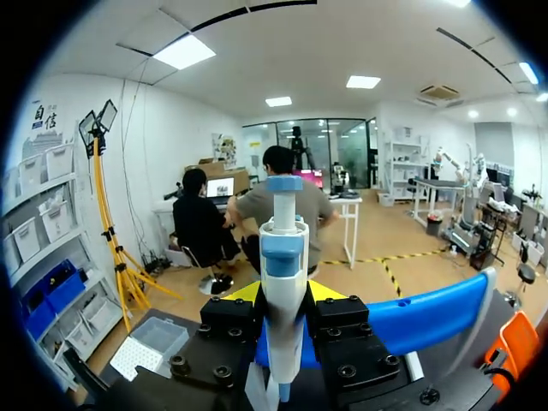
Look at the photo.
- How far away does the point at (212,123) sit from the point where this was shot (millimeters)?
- 3594 mm
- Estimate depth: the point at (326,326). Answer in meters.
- 0.069 m
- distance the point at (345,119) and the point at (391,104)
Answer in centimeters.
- 175.9 cm
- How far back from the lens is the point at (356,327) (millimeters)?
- 67 mm
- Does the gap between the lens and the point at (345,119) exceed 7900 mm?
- no
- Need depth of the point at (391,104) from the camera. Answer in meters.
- 3.266 m
